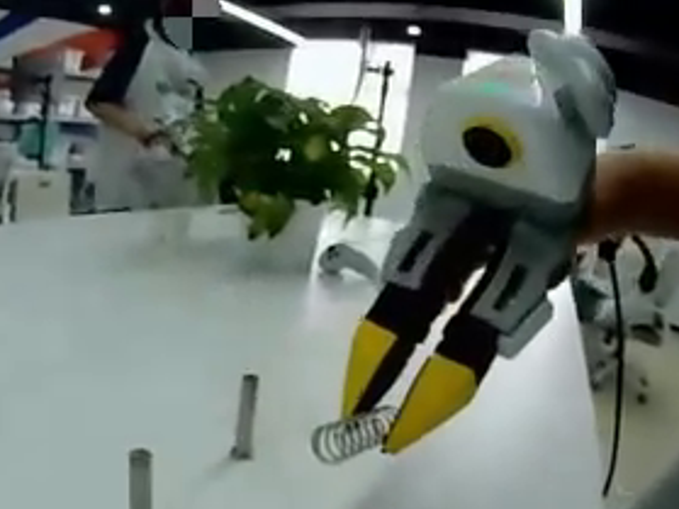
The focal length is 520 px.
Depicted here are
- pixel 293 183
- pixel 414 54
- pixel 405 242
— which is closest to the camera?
pixel 405 242

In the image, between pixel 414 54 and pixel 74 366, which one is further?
pixel 414 54

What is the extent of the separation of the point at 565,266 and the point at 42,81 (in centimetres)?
415.1

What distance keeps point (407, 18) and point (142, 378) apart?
5.311m

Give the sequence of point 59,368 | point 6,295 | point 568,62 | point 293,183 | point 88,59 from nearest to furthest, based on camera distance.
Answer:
point 568,62 → point 59,368 → point 6,295 → point 293,183 → point 88,59

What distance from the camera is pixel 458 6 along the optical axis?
4663 mm

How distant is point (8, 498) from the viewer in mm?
222

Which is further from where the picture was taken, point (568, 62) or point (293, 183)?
point (293, 183)

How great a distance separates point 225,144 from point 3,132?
436.6 cm

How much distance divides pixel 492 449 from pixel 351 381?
219 mm

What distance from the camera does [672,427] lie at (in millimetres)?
2567

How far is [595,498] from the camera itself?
31.4cm

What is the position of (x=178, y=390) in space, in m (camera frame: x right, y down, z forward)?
(-0.131, 0.109, 0.394)

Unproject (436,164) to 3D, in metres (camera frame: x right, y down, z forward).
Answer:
(0.044, -0.042, 0.230)

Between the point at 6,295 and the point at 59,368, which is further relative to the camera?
the point at 6,295

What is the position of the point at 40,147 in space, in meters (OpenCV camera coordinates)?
(-2.224, -0.895, 3.373)

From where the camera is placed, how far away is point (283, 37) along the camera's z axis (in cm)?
549.4

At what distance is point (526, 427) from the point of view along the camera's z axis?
0.421 meters

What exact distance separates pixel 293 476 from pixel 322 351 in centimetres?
23.0

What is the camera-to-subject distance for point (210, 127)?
34.68 inches

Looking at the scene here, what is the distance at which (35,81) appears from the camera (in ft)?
10.854

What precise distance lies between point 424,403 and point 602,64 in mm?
165

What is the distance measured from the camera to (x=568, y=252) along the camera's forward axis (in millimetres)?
217
